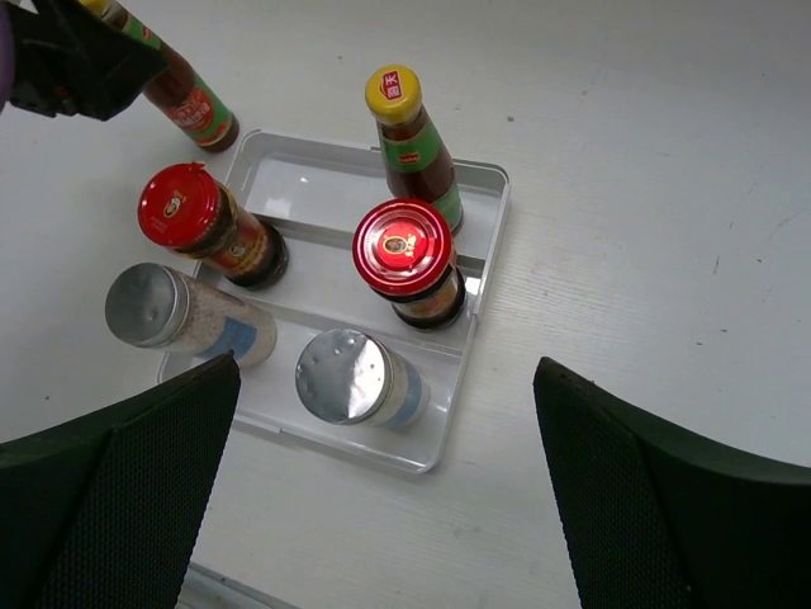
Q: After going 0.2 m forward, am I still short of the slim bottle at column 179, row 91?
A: yes
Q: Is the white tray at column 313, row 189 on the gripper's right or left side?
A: left
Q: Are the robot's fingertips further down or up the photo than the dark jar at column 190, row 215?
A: down
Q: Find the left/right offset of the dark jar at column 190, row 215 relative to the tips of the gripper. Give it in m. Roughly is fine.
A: left by 0.15 m
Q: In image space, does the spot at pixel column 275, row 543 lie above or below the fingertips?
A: below
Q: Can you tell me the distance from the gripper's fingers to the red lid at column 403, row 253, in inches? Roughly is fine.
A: approximately 7 in
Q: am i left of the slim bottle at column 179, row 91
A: no
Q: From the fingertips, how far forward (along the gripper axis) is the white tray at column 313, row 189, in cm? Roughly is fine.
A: approximately 33 cm
